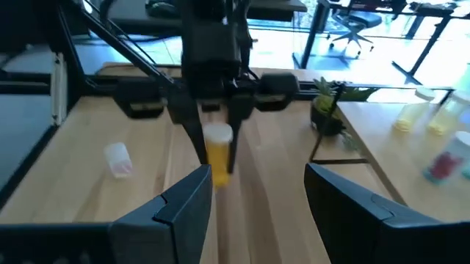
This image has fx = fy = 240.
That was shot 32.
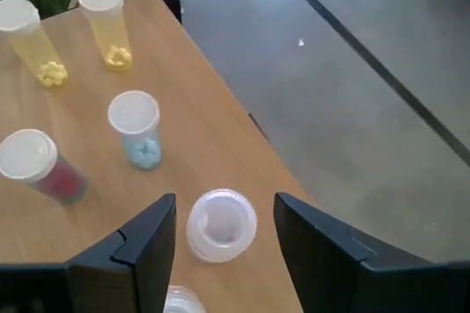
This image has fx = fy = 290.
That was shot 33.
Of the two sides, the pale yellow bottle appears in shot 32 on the right.
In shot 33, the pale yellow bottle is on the left.
